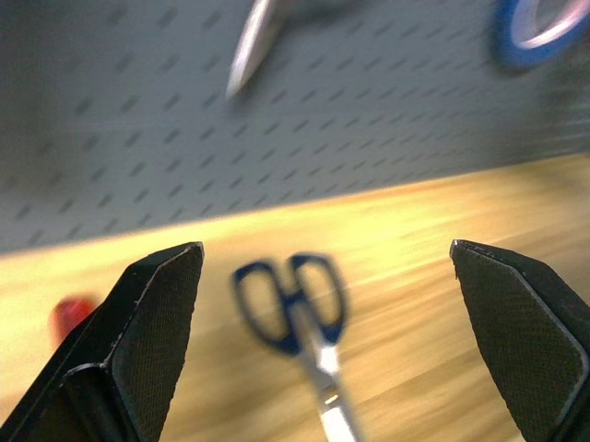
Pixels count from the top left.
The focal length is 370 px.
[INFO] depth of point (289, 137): 28.7 centimetres
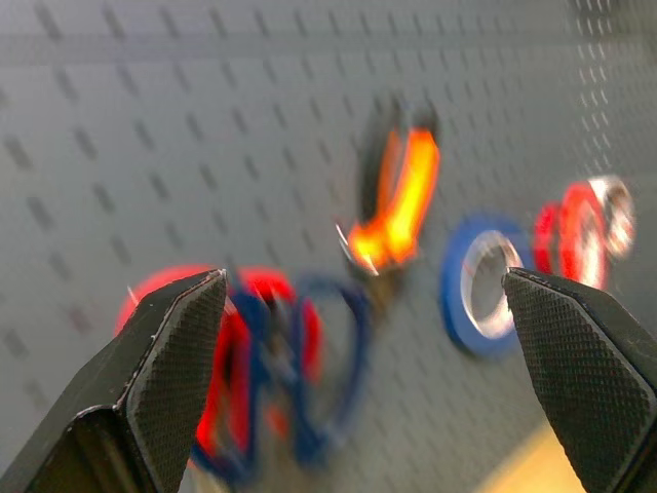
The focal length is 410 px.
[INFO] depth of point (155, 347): 6.7 centimetres
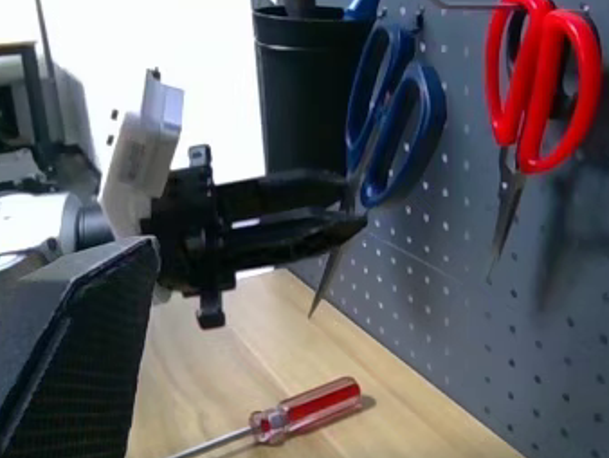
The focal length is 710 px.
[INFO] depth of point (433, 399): 54.3 centimetres
